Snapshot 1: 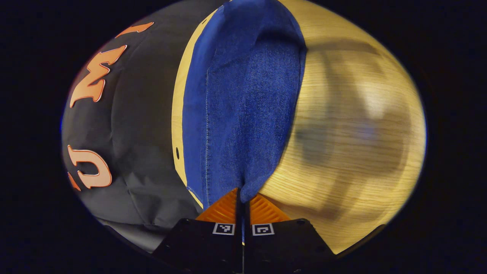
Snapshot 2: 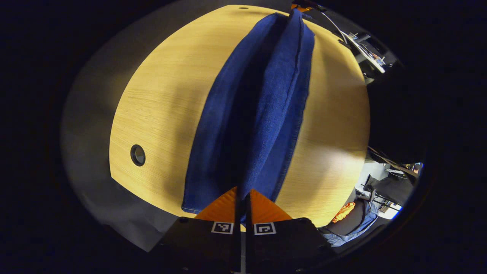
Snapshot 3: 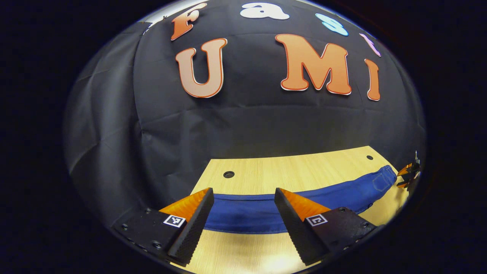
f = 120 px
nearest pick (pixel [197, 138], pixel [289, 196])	Pixel [289, 196]
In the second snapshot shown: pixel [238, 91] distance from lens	6.2in
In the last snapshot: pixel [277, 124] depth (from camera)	10.1in
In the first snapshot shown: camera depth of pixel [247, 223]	2.8in
